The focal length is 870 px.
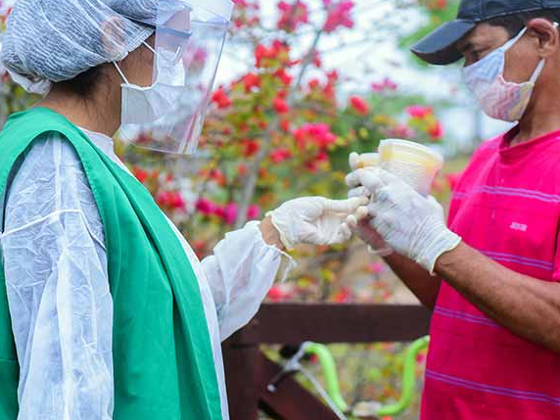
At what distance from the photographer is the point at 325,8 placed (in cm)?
385

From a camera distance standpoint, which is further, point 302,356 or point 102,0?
point 302,356

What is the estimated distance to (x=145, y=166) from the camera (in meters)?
3.97

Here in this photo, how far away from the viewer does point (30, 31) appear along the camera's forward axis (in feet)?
4.96

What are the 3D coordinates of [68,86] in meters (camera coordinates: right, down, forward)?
(-0.39, -0.23, 1.59)

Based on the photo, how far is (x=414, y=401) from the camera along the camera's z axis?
560cm

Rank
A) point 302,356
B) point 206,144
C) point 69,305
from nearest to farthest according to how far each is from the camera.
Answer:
point 69,305, point 302,356, point 206,144

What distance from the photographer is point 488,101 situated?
2.15 meters

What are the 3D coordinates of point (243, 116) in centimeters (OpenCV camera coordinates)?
(-16, -40, 371)

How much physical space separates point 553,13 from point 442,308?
77 centimetres

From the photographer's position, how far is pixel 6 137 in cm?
148

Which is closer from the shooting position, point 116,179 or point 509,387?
point 116,179

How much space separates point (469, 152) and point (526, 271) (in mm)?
17358

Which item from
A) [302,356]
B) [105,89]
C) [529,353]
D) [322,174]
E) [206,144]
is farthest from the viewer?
[322,174]

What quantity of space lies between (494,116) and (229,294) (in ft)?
2.72

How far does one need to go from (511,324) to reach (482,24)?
76 cm

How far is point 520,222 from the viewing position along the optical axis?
78.2 inches

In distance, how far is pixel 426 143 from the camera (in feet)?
14.8

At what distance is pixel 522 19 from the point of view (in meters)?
2.08

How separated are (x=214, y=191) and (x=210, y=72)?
240 cm

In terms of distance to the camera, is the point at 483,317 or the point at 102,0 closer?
the point at 102,0

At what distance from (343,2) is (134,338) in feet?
8.84

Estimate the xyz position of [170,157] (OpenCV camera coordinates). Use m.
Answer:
(-0.49, -0.24, 3.85)
